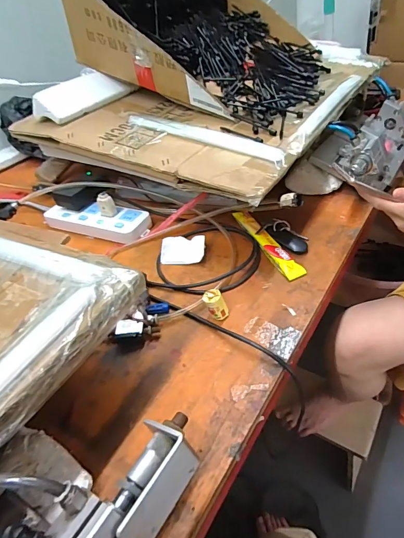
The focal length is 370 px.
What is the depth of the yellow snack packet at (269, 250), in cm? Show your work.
Edges: (234, 212), (300, 278)
True size ≈ 16.0 cm
Size in pixels = √((300 - 234)² + (278 - 212)²) = 93 px
Distance = focal length · true size / size in pixels = 370 · 16.0 / 93 = 63.7 cm
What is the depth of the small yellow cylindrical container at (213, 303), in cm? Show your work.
Edges: (208, 290), (224, 321)
True size ≈ 4.8 cm
Size in pixels = √((224 - 208)² + (321 - 290)²) = 35 px
Distance = focal length · true size / size in pixels = 370 · 4.8 / 35 = 50.7 cm
